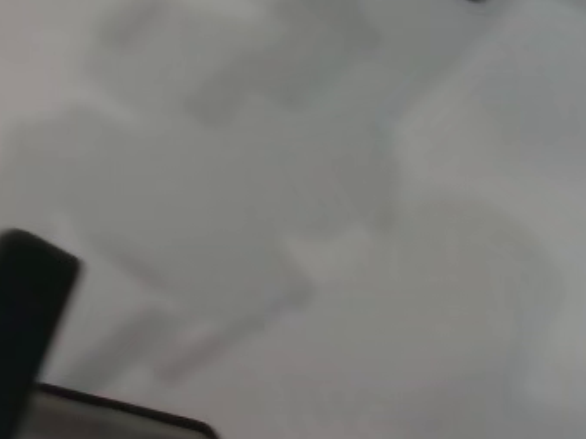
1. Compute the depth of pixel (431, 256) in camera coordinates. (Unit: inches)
13.2 inches or so.
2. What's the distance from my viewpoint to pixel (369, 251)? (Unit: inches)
13.1 inches, roughly.
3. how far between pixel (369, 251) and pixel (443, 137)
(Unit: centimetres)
Close to 5.8 centimetres.
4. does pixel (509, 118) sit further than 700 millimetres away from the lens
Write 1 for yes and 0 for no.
0
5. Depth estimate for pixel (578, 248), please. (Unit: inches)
Depth: 13.6 inches.
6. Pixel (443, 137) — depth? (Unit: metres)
It's 0.364 metres away.
